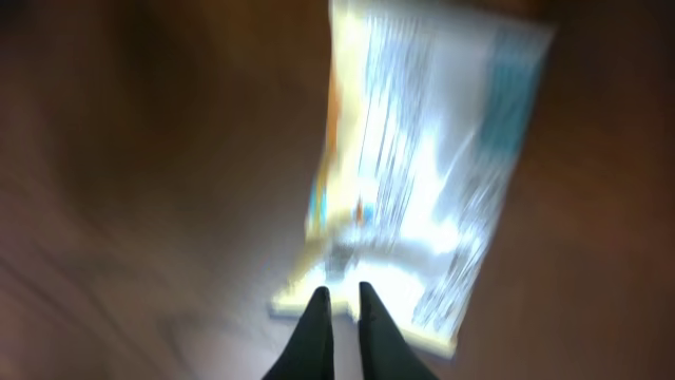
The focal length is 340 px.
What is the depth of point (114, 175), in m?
0.28
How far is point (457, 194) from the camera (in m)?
0.24
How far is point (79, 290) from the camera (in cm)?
29.0
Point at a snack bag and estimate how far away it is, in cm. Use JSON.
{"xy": [437, 67], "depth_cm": 23.4}
